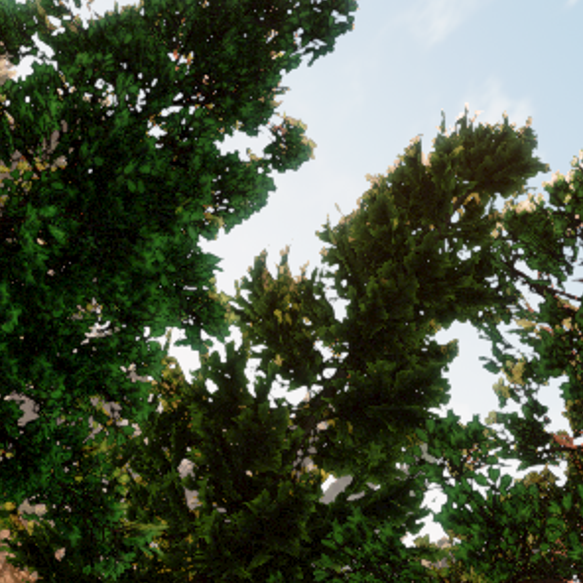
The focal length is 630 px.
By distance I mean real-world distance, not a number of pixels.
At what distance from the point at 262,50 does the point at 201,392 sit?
26.7ft

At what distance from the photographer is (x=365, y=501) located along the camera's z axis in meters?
15.7

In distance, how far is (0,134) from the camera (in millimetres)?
8082

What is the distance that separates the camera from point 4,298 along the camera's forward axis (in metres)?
6.21

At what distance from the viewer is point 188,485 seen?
48.7 feet

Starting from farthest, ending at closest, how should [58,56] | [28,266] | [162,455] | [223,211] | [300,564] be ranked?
[162,455] > [300,564] > [223,211] > [58,56] > [28,266]

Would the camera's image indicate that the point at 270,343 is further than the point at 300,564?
Yes

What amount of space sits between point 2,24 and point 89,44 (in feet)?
5.03

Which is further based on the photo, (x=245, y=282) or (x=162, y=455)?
(x=245, y=282)

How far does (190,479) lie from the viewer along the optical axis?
14.8 meters

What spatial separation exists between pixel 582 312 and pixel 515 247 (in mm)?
2187

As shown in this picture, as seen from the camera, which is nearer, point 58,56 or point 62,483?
point 62,483

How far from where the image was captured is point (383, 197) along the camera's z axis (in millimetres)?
17560

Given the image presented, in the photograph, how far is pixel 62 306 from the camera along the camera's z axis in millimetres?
7419

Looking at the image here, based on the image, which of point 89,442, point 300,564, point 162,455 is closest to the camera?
point 89,442

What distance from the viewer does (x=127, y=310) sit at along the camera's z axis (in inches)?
298

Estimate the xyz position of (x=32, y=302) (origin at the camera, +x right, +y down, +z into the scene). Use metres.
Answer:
(-3.10, 0.13, 7.55)

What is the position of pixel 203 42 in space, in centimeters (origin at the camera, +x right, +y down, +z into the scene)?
(-140, -395, 1006)

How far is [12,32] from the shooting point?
811 centimetres

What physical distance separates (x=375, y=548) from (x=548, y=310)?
7.95 meters

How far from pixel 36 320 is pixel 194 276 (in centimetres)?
262

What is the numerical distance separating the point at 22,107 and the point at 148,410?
147 inches

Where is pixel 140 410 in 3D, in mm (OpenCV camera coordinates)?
(-1833, 1448, 7635)
